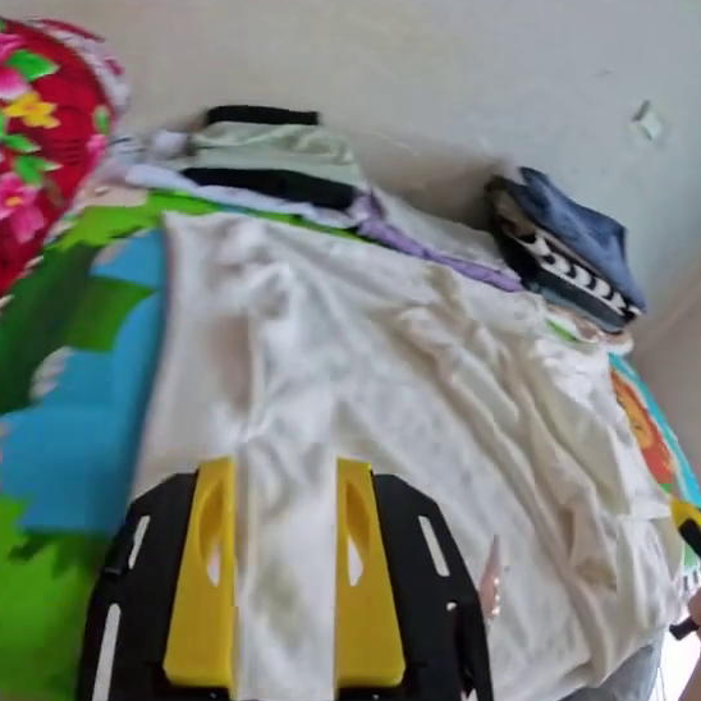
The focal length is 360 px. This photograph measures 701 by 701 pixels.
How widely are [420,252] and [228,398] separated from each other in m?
0.600

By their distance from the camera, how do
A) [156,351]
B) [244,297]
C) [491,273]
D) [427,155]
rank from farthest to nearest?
[427,155] > [491,273] > [244,297] > [156,351]

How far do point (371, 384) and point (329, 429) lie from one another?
0.083m

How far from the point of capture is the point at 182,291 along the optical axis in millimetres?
348

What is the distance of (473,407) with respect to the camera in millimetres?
388

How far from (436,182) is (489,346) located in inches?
31.19

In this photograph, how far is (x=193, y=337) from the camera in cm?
30.3

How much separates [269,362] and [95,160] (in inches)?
18.40

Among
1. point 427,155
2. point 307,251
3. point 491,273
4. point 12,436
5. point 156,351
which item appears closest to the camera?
point 12,436

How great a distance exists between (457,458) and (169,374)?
275mm

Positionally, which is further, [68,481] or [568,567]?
[568,567]

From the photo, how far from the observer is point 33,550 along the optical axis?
13.5 cm

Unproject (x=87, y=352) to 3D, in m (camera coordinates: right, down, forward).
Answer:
(-0.214, -0.011, 0.250)

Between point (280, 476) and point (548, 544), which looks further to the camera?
point (548, 544)

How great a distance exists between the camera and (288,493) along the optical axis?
230 mm

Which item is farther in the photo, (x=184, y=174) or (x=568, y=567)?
(x=184, y=174)

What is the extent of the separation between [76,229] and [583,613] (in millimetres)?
748

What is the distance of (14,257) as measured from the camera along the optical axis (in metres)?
0.264

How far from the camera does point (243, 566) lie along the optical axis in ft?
0.595

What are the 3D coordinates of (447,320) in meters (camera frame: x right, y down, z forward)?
(0.133, -0.045, 0.503)

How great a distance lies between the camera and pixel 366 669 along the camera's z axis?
4.8 cm

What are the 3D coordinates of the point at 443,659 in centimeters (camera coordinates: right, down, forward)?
(2.1, 5.7, 5.1)

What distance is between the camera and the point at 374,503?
0.093 metres
